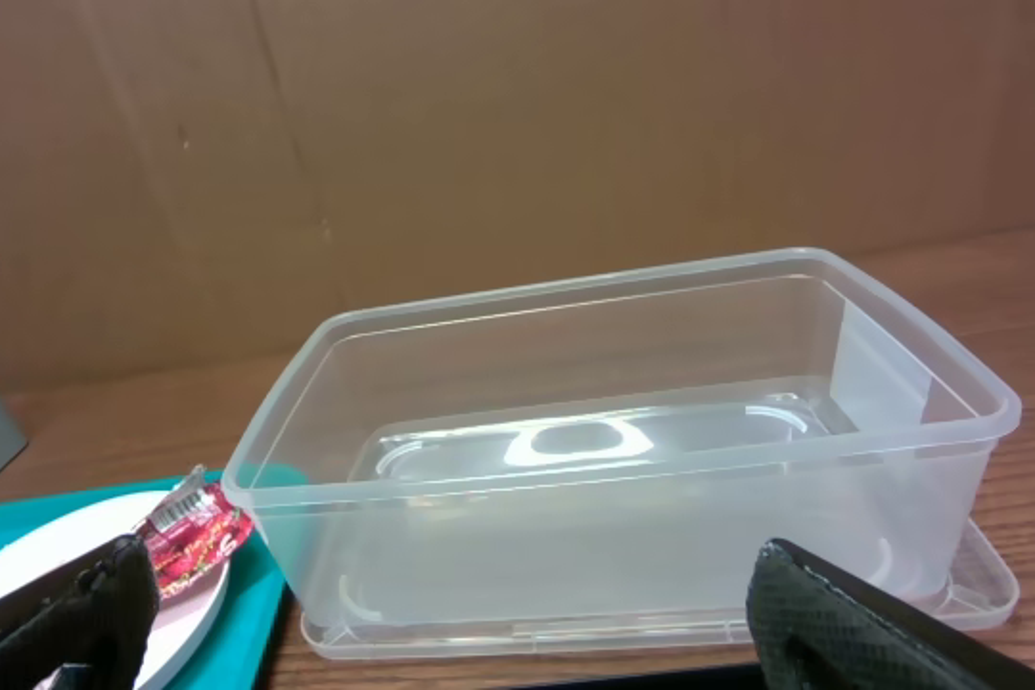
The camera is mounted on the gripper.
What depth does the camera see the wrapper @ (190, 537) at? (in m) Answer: 0.354 meters.
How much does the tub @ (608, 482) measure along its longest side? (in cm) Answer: 30.3 centimeters.
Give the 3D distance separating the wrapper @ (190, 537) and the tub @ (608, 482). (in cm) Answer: 24.5 centimeters.
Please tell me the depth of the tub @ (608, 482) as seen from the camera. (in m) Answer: 0.242 meters.
